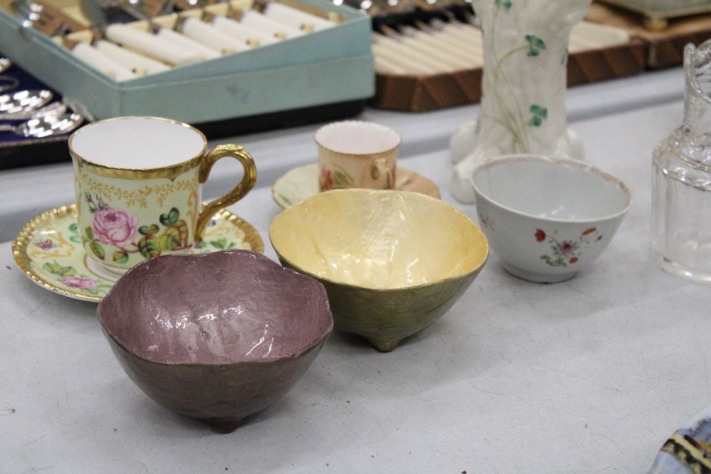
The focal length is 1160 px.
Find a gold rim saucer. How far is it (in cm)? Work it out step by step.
Pixel: (78, 272)
Edges: (16, 259), (257, 236)
Size in pixels = sqrt((257 - 16)**2 + (259 - 236)**2) = 242 px
True size ~ 13.3 cm
Depth = focal length * true size / size in pixels = 1160 * 13.3 / 242 = 63.8 cm
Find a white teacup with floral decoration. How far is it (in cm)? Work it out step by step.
Pixel: (146, 187)
Edges: (77, 214), (244, 150)
Size in pixels = sqrt((244 - 77)**2 + (214 - 150)**2) = 179 px
True size ~ 9.3 cm
Depth = focal length * true size / size in pixels = 1160 * 9.3 / 179 = 60.3 cm
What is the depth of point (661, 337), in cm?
61.8
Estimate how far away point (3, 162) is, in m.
0.745
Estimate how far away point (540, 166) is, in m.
0.693
